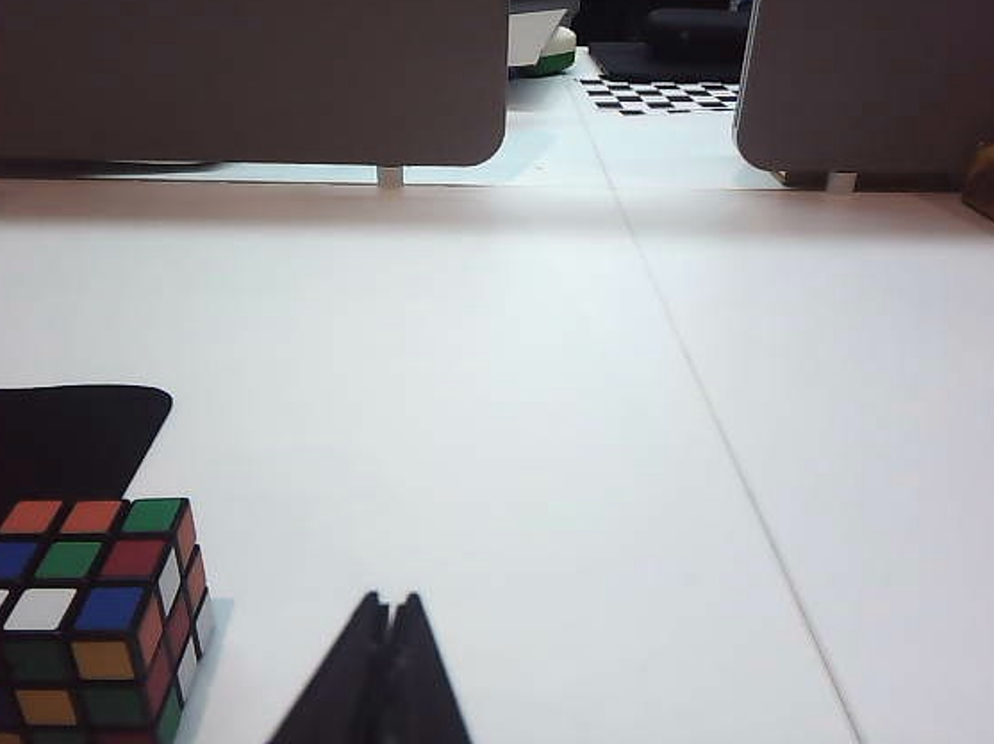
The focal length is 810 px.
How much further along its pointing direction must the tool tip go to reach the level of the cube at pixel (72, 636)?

78 millimetres

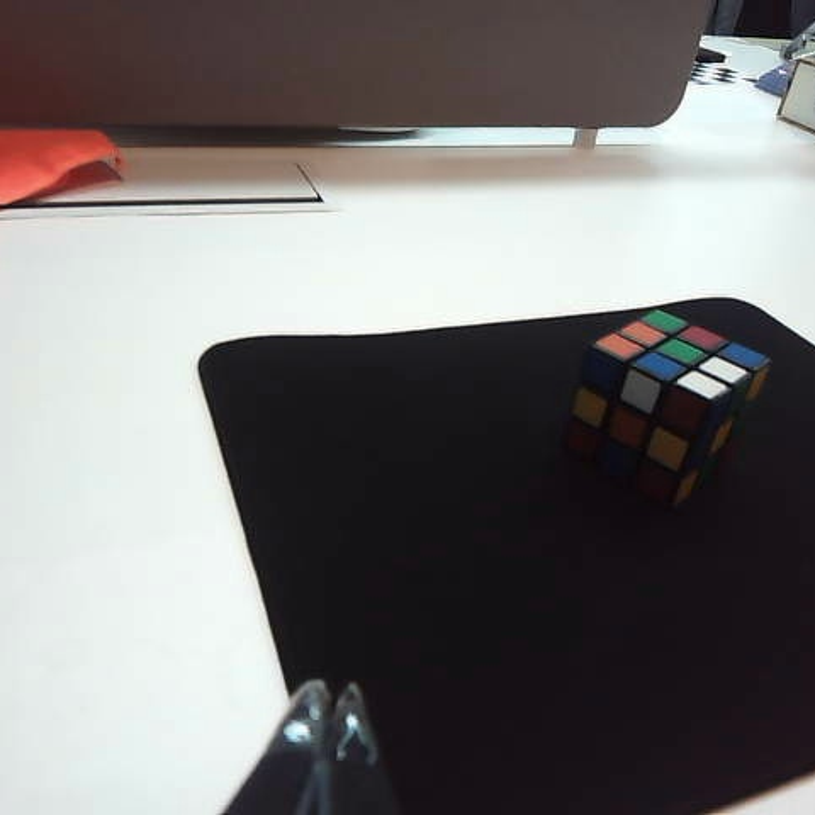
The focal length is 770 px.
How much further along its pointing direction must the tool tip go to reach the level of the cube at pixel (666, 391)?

210 millimetres

